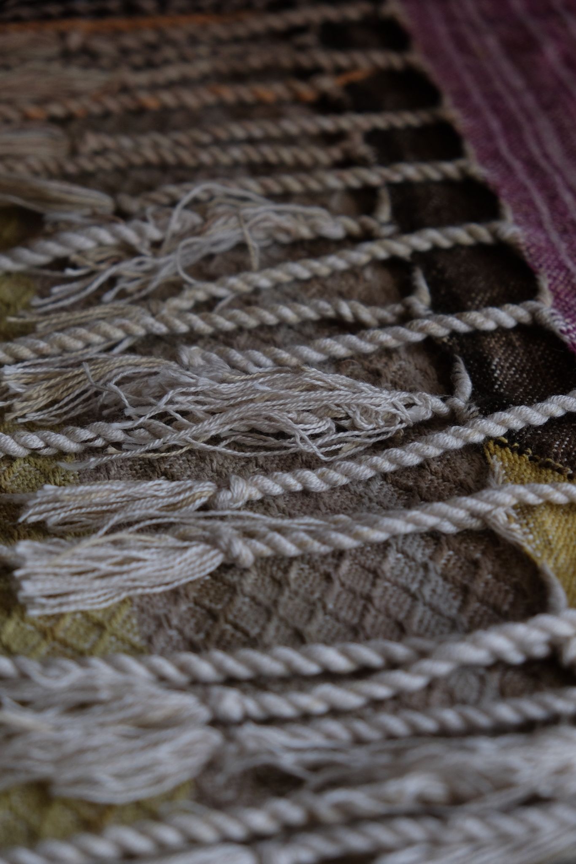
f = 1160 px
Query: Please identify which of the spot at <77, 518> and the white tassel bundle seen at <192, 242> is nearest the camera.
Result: It's the spot at <77, 518>.
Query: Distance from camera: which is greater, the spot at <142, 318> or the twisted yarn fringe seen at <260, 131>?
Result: It would be the twisted yarn fringe seen at <260, 131>.
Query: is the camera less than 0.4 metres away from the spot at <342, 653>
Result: Yes
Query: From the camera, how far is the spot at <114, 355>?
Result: Roughly 0.220 metres from the viewpoint.
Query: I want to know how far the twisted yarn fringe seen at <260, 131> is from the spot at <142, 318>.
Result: Around 0.061 metres.
